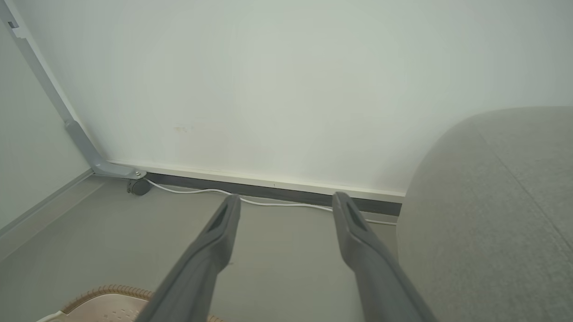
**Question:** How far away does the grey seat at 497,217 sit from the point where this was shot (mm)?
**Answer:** Its depth is about 179 mm.

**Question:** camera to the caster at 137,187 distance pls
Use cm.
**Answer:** I'd say 74.4 cm.

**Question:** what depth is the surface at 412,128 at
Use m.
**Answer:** 0.484 m or so.

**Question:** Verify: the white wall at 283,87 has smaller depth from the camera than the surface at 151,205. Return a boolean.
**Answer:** true

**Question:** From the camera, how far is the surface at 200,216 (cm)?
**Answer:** 64.9 cm from the camera.

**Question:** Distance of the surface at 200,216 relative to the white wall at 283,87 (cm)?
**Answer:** That's roughly 42.6 cm.

